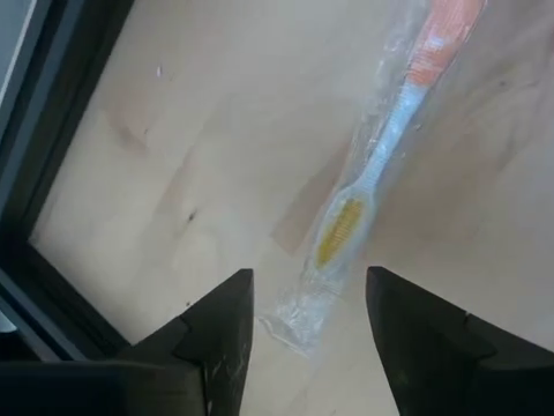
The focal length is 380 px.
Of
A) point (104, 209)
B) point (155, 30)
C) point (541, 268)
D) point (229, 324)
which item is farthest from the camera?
point (104, 209)

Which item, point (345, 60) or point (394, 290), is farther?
point (345, 60)

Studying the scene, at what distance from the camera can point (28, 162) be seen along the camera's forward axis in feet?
0.50

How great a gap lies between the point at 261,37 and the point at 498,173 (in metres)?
0.08

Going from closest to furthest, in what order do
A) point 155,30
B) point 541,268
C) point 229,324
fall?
1. point 229,324
2. point 541,268
3. point 155,30

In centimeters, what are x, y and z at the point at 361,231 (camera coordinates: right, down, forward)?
(2.8, 0.8, 12.3)

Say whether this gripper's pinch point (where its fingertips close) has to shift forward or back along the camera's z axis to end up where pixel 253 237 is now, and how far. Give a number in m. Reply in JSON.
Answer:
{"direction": "forward", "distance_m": 0.029}

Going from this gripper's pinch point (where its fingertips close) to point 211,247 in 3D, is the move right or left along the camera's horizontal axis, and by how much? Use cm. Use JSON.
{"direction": "left", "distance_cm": 3.6}

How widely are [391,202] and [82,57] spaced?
0.12 metres

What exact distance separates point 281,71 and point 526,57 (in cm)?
7.0

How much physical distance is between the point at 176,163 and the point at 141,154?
0.055ft

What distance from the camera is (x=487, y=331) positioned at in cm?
6.7

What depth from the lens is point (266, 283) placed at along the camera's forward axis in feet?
0.46

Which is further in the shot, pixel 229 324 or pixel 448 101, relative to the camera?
pixel 448 101

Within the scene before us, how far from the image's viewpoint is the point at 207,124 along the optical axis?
0.447ft

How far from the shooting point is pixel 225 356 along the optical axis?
7.0 cm

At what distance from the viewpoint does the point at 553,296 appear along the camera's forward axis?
106 mm

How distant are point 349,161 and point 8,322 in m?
0.17

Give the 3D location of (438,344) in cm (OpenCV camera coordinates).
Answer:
(2.9, 2.5, 6.7)

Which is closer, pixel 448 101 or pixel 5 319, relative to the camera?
pixel 448 101

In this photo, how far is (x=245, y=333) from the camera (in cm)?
8.8

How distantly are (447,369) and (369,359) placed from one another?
7.1 cm

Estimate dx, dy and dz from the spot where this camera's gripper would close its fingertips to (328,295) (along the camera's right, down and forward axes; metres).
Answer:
(0.007, 0.011, 0.022)

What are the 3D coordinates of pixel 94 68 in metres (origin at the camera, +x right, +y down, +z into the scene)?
(-0.071, -0.054, 0.146)

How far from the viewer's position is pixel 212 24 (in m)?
0.13

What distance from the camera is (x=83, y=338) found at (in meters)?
0.17

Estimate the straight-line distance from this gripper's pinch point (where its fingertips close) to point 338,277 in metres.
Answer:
0.02
